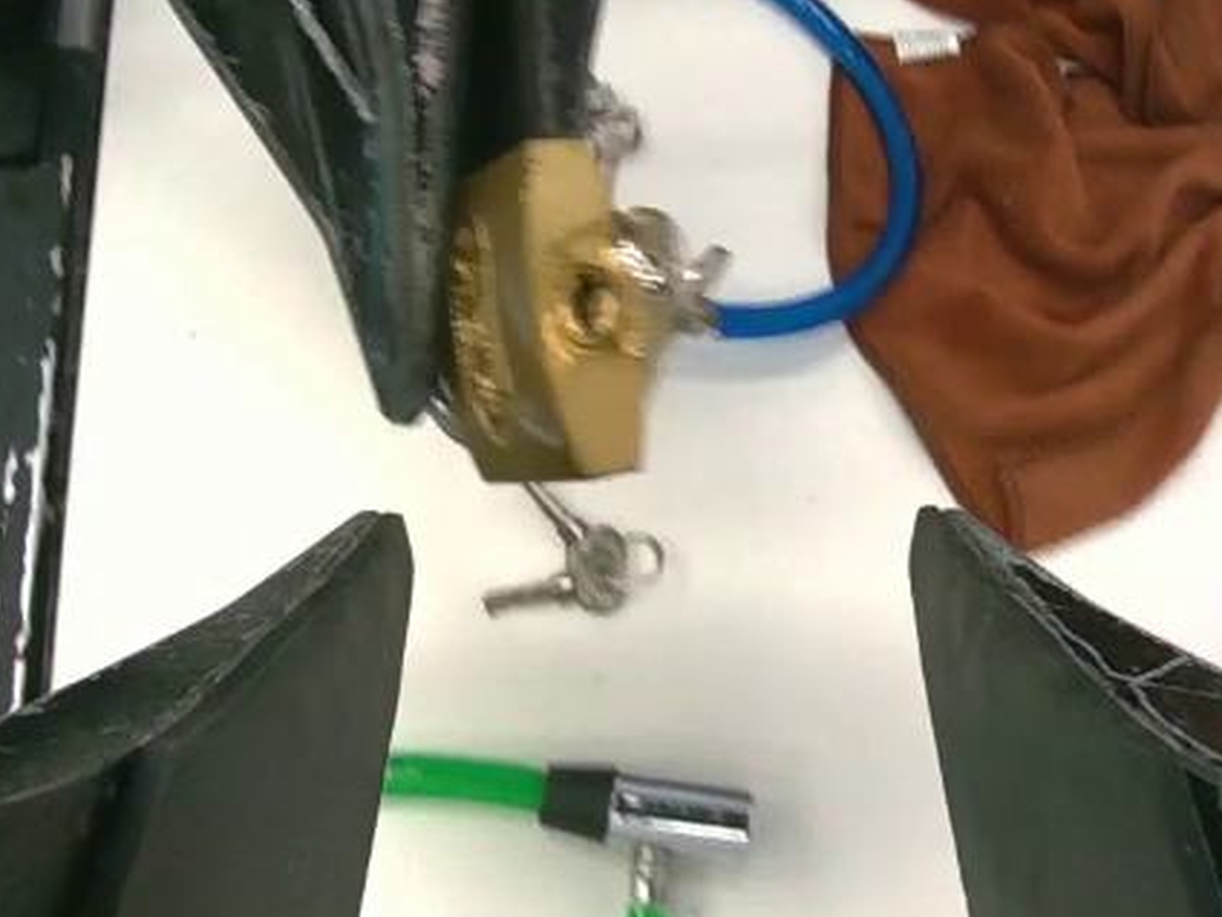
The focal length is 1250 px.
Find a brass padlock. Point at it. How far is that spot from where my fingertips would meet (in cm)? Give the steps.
Where the fingertips would meet: pixel (660, 534), depth ≈ 15.0 cm
Brass padlock: pixel (557, 289), depth ≈ 12.8 cm
Forward = object depth - fingertip depth = 12.8 - 15.0 = -2.2 cm
Right of the fingertips ≈ -1.0 cm
Down from the fingertips ≈ -2.7 cm
Straight-line distance = sqrt(forward^2 + right^2 + down^2) = sqrt((-2.2)^2 + (-1.0)^2 + (-2.7)^2) = 3.6 cm
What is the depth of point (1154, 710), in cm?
8.5
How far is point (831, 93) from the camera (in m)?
0.48
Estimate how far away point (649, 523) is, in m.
0.39
